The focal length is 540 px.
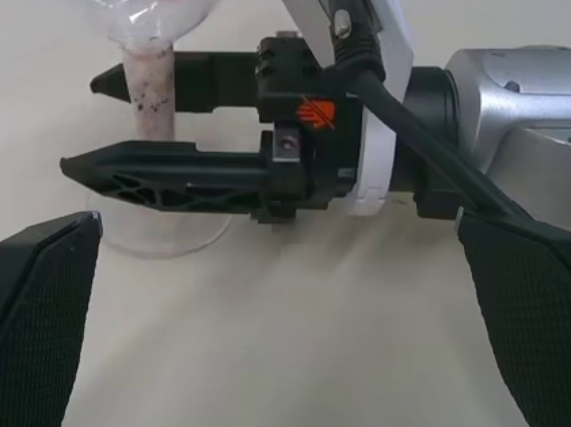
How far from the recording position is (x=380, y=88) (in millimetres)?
119

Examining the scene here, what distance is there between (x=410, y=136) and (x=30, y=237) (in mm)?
80

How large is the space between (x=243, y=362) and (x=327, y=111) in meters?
0.091

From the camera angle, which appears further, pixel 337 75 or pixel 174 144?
pixel 174 144

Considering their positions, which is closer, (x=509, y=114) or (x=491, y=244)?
(x=491, y=244)

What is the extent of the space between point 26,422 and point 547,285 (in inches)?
2.85

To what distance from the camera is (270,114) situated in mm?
169

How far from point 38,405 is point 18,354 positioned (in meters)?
0.010

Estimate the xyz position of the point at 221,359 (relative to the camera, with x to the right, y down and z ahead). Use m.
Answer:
(-0.022, 0.051, 0.188)

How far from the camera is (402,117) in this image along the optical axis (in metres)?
0.119

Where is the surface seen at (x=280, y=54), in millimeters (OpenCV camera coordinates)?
(-2, -53, 178)

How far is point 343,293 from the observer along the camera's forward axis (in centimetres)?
21.5

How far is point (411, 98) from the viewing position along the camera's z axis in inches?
7.17

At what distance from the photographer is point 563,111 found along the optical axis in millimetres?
172

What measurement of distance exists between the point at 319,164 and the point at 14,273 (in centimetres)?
11.7

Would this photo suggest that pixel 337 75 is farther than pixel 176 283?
No

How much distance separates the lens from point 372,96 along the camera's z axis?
12.0 cm

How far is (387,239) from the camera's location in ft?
0.778

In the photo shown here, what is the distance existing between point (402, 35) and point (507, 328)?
87 millimetres

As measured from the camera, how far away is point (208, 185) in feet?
0.559

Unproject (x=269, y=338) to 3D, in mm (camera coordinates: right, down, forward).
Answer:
(-6, 45, 197)

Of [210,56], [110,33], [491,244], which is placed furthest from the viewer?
[210,56]

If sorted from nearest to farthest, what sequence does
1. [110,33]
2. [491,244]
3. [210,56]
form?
1. [491,244]
2. [110,33]
3. [210,56]
